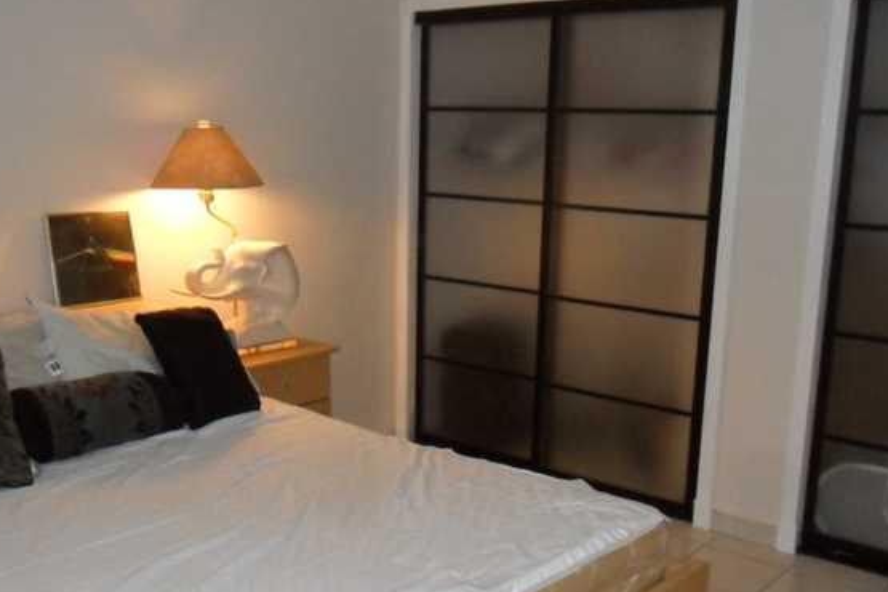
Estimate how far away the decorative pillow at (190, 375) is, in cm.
299.6
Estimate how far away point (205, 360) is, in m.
2.93
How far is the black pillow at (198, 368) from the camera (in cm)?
299.6
